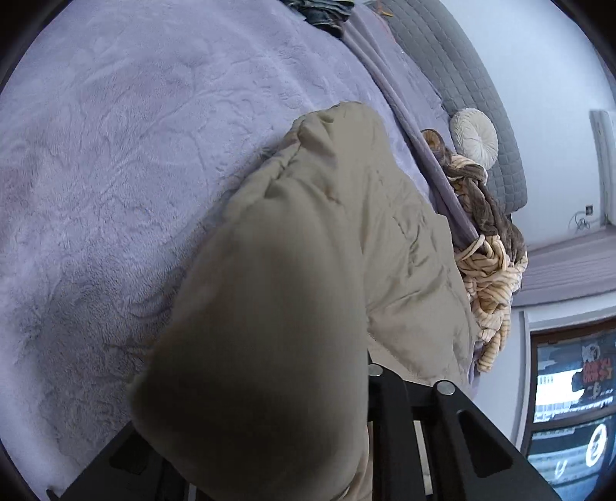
Who is nearer to the camera, the spot at pixel (369, 68) or the spot at pixel (192, 132)?
the spot at pixel (192, 132)
Would the spot at pixel (169, 117) be more than 5 cm from the camera in this shot?
yes
I need to know which is nearer the camera, the spot at pixel (482, 363) or the spot at pixel (107, 265).
the spot at pixel (107, 265)
